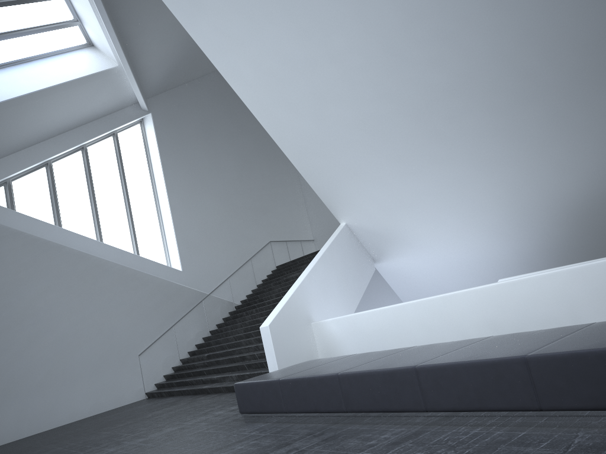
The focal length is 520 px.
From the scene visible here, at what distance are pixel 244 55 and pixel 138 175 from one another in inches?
341

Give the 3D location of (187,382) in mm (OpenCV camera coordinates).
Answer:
(-3101, 4200, 14137)

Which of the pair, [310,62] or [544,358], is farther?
[310,62]

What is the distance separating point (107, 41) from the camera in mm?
14505

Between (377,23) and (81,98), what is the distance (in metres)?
10.0

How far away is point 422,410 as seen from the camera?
5.03 m

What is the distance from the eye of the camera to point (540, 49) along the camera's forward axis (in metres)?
7.96

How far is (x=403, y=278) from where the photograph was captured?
17580mm

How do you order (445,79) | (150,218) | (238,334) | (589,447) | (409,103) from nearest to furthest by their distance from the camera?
(589,447) → (445,79) → (409,103) → (238,334) → (150,218)

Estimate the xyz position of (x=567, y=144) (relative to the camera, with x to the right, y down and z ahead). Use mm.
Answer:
(4707, -1471, 9349)

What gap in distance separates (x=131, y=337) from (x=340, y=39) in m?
10.7

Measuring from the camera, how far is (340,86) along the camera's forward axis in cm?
1071

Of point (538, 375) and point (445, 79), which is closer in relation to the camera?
point (538, 375)

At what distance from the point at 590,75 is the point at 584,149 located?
5.63ft

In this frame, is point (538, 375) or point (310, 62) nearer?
point (538, 375)

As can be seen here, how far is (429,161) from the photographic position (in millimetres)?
11526

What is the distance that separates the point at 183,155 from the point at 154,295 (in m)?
5.65

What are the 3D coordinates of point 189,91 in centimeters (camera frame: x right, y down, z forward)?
(-454, -539, 2092)

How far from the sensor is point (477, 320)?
8.79 metres

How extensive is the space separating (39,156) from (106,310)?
4.78m

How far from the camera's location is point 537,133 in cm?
944

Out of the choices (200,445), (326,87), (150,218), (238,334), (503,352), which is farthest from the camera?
(150,218)

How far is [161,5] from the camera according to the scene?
15.6 metres
